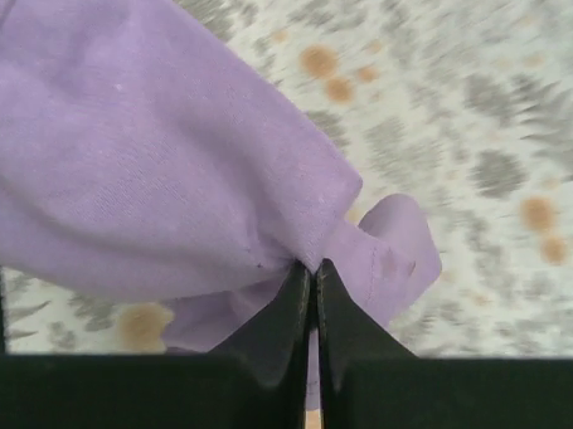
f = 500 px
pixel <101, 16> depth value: 15.3 centimetres
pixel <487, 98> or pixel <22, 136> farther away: Pixel <487, 98>
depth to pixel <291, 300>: 10.8 centimetres
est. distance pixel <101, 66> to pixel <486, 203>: 44.6 centimetres
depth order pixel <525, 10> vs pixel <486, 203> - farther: Pixel <525, 10>
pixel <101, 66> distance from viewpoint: 15.2 centimetres
